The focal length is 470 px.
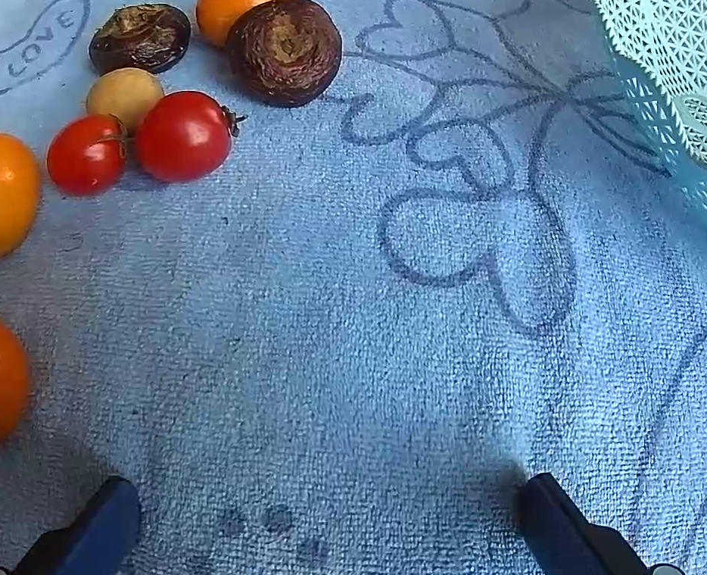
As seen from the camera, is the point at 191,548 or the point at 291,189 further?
the point at 291,189

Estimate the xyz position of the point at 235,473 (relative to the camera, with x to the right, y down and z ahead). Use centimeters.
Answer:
(-2.8, 4.4, 10.2)

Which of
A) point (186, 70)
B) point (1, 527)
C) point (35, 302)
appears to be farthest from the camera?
point (186, 70)

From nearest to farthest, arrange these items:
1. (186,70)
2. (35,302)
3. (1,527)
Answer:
(1,527), (35,302), (186,70)

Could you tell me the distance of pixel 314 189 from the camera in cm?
13.8

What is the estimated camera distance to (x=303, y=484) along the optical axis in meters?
0.102

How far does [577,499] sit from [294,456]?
0.075 metres

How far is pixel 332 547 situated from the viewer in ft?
0.312

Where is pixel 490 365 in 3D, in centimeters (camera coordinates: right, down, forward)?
(3.6, 2.0, 11.7)

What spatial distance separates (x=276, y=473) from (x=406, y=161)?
10.0cm

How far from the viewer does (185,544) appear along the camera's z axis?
0.092m

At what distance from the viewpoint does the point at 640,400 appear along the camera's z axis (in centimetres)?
11.5

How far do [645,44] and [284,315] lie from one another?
0.208 metres

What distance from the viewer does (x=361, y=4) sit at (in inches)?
7.28

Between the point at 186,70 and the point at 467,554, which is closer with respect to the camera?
the point at 467,554

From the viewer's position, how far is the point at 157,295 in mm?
120

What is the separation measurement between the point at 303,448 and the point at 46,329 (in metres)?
0.082

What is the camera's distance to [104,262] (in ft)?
0.406

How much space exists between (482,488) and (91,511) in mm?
91

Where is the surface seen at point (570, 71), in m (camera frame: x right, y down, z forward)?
(0.097, -0.099, 0.177)

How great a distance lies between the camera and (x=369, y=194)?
0.138 metres

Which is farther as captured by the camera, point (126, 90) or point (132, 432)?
point (126, 90)

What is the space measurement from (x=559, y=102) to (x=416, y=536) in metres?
0.165
